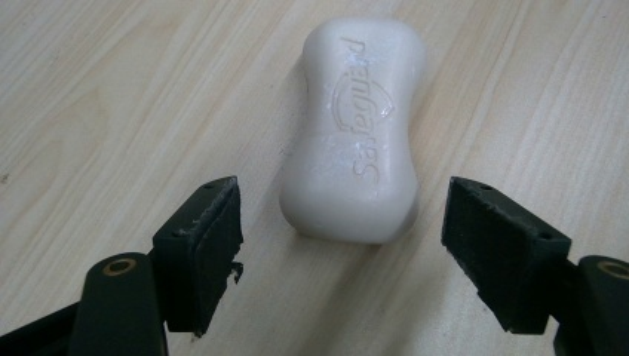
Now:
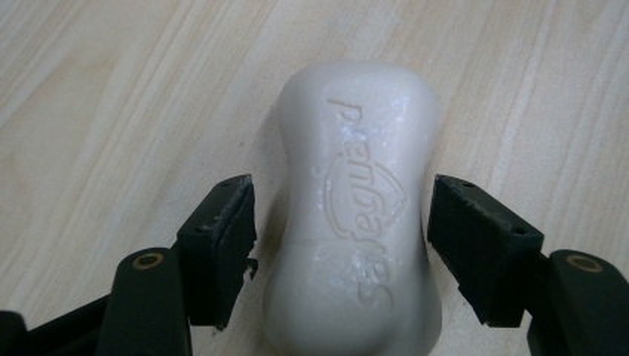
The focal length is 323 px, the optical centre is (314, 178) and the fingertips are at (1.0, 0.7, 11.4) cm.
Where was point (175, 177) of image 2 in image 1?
[218, 109]
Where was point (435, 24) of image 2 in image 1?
[433, 2]
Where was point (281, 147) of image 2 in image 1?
[302, 87]
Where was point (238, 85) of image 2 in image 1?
[272, 43]
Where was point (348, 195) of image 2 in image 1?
[350, 102]
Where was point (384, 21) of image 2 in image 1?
out of view
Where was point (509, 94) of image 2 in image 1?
[491, 56]
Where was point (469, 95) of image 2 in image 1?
[458, 56]
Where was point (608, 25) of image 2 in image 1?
[577, 11]
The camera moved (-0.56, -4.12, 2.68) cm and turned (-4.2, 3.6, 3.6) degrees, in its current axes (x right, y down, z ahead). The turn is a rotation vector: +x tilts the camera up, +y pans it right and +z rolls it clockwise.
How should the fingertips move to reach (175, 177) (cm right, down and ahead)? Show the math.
Match in image 1: (218, 109)
Lens distortion: small
With the camera's turn undone = (218, 109) rotated by (4.2, -3.6, -3.6) degrees = (188, 89)
Shift in y = 89 - 177 = -88 px
Pixels from centre = 89 - 178 = -89 px
Depth = (focal length * move down - pixels from centre * move ahead) / shift = (323 * (-4.12) - (-89) * 2.68) / (-88) = (-1330.76 - (-238.52)) / (-88) = -1092.24 / (-88) = 12.4 cm
Right of the camera = (x - centre x) * depth / focal length = (175 - 314) * 12.4 / 323 = -5.3 cm
Down from the camera = (y - centre y) * depth / focal length = (177 - 178) * 12.4 / 323 = 0.0 cm
Offset = (right, down, depth) - fingertips = (-5.3, 0.0, 12.4) - (1.0, 0.7, 11.4) = (-6.3, -0.7, 1.0) cm
Would closing now pinch that exact spot? no
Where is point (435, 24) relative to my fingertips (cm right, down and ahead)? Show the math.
Match in image 1: (433, 2)
Lens distortion: small
With the camera's turn undone = (433, 2) rotated by (4.2, -3.6, -3.6) degrees = (403, -33)
Shift in y = -33 - 24 = -57 px
Pixels from centre = -33 - 178 = -211 px
Depth = (focal length * move down - pixels from centre * move ahead) / shift = (323 * (-4.12) - (-211) * 2.68) / (-57) = (-1330.76 - (-565.48)) / (-57) = -765.28 / (-57) = 13.4 cm
Right of the camera = (x - centre x) * depth / focal length = (435 - 314) * 13.4 / 323 = 5.0 cm
Down from the camera = (y - centre y) * depth / focal length = (24 - 178) * 13.4 / 323 = -6.4 cm
Offset = (right, down, depth) - fingertips = (5.0, -6.4, 13.4) - (1.0, 0.7, 11.4) = (4.0, -7.1, 2.0) cm
Would closing now pinch that exact spot? no
